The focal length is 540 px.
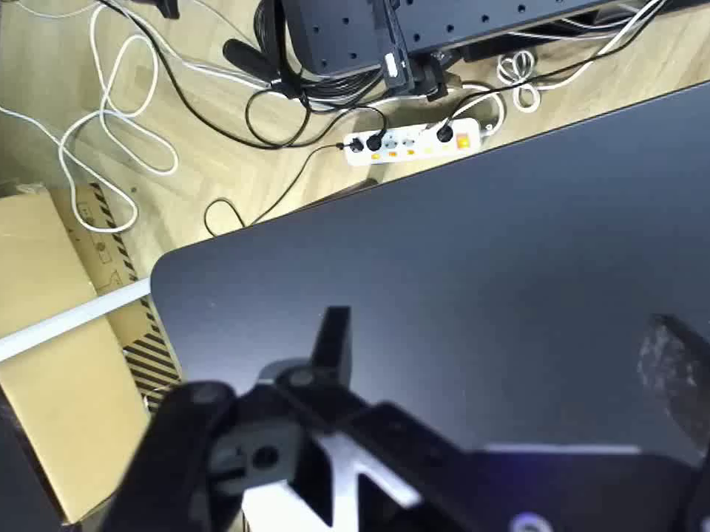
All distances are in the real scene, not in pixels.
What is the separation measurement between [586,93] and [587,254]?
784mm

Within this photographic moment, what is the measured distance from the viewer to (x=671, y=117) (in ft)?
1.424

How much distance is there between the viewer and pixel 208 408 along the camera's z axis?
0.105 meters

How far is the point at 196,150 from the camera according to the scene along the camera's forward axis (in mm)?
1566

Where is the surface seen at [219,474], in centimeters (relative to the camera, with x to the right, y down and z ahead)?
(-2.5, 3.9, 10.2)

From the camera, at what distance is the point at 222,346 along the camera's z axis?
0.680 meters

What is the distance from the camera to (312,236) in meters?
0.591

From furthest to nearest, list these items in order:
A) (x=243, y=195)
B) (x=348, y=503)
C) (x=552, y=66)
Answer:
(x=243, y=195), (x=552, y=66), (x=348, y=503)

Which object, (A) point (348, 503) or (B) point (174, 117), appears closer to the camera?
(A) point (348, 503)

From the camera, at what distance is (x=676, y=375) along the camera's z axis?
135mm

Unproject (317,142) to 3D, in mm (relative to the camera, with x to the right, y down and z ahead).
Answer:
(-95, -321, 1427)

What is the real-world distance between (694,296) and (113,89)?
1.610 meters

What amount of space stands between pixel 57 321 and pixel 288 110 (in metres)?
0.775

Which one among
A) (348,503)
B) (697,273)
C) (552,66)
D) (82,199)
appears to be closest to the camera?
(348,503)

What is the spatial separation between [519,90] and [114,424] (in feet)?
4.503

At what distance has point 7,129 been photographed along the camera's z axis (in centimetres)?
185.0

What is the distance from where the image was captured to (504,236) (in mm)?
512

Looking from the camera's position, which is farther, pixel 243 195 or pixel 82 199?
pixel 82 199

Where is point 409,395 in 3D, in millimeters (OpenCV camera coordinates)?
(61, 144, 599)

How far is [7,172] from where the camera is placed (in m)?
1.905

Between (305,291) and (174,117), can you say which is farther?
(174,117)

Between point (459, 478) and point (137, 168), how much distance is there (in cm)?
173.5

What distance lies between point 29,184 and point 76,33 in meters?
0.475
